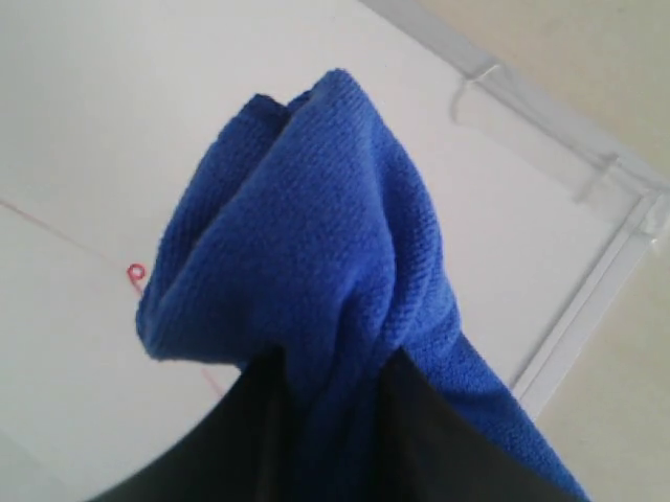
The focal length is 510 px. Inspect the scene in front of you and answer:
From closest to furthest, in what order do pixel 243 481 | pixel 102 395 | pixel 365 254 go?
pixel 243 481
pixel 365 254
pixel 102 395

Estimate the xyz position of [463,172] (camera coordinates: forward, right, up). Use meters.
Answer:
(0.234, 0.059, 0.026)

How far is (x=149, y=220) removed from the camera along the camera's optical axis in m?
0.231

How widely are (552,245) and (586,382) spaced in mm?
61

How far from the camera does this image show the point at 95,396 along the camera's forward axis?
222 mm

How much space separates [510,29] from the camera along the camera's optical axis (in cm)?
24.2

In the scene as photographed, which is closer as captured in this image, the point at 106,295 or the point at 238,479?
the point at 238,479

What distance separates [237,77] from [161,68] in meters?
0.035

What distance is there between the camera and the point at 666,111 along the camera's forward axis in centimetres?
24.0

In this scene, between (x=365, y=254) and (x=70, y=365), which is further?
(x=70, y=365)

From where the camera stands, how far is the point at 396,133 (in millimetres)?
236

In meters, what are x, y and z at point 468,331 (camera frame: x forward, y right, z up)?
(0.227, 0.059, -0.044)

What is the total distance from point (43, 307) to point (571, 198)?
0.237 m

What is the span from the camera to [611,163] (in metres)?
0.234

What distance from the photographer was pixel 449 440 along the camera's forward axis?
0.230 feet

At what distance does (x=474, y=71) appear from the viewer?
0.784 feet

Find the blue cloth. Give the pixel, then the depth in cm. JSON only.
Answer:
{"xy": [315, 252], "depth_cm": 9.0}
